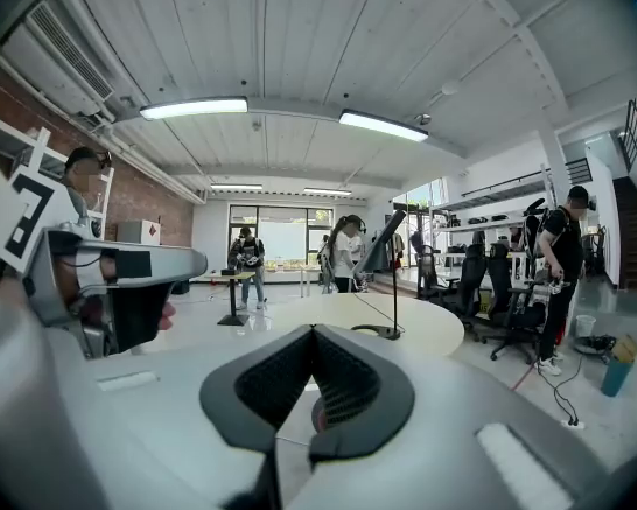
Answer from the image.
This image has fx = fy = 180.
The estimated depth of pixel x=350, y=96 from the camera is 4.4 feet.
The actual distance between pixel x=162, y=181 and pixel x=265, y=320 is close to 10.3 feet.
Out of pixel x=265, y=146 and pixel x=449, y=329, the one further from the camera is pixel x=265, y=146.
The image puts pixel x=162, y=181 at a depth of 8.0 feet.
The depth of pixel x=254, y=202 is 13.2 feet.
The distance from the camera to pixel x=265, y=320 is 7.3 feet.
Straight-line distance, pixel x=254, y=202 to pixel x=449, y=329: 14.2 feet.
